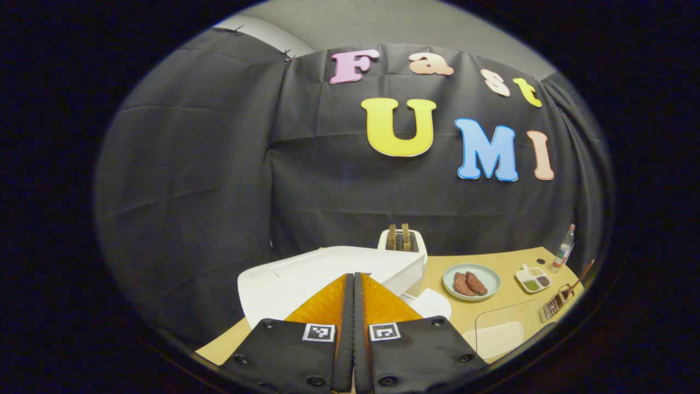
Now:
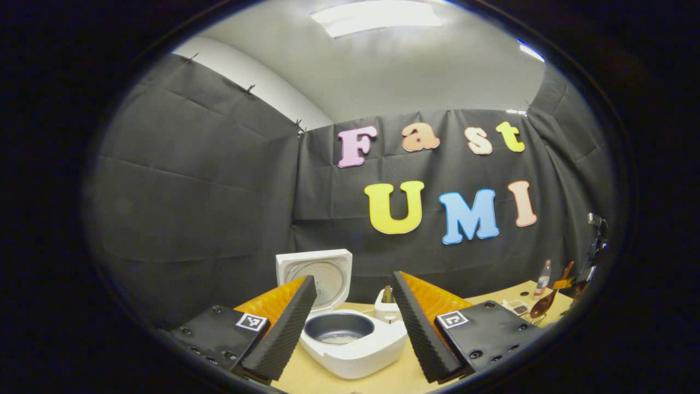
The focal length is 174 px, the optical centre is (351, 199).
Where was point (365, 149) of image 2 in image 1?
[364, 67]
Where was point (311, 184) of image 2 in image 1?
[295, 103]
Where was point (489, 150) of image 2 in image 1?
[506, 93]
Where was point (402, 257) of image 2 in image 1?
[407, 190]
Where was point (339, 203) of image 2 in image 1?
[327, 122]
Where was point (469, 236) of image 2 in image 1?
[487, 174]
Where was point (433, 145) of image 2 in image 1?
[446, 72]
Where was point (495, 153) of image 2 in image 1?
[513, 98]
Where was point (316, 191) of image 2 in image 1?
[300, 110]
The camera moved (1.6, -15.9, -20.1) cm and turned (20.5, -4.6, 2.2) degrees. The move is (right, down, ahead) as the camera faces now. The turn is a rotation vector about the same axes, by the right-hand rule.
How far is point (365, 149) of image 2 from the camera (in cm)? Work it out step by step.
Same point in image 1: (364, 67)
Lens distortion: too large to triangulate
Depth ≈ 113.0 cm
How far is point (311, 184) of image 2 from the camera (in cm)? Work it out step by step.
Same point in image 1: (295, 103)
Lens distortion: too large to triangulate
Depth ≈ 121.8 cm
